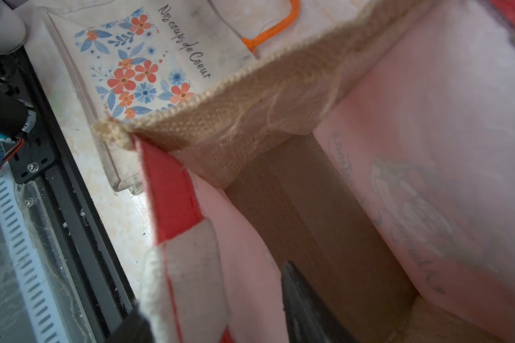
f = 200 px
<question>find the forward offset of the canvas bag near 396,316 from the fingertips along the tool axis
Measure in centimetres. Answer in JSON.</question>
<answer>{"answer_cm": 8}</answer>
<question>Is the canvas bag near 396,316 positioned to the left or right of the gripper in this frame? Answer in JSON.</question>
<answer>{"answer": "right"}</answer>
